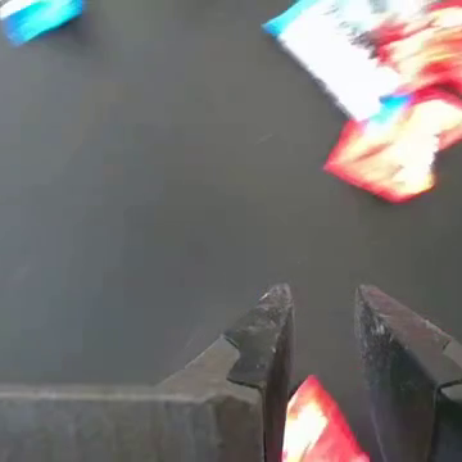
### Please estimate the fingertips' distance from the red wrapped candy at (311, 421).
185 mm.

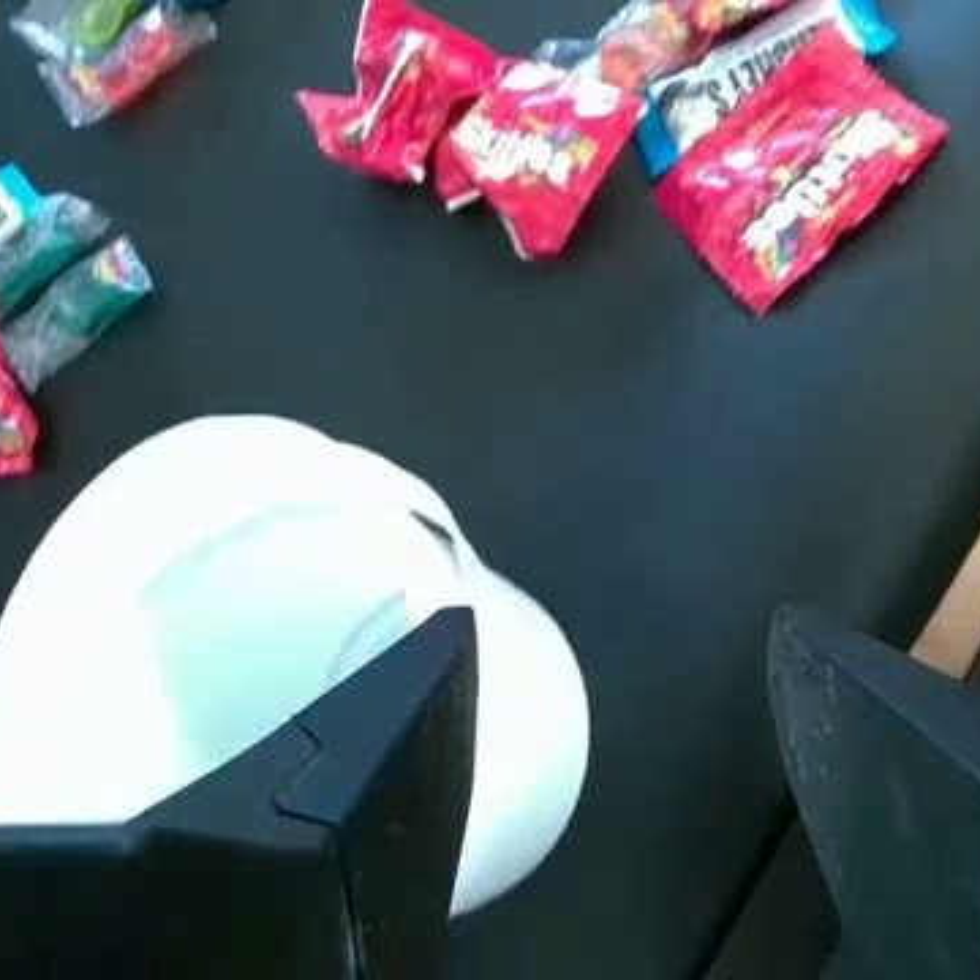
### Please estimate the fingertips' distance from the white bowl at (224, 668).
216 mm.

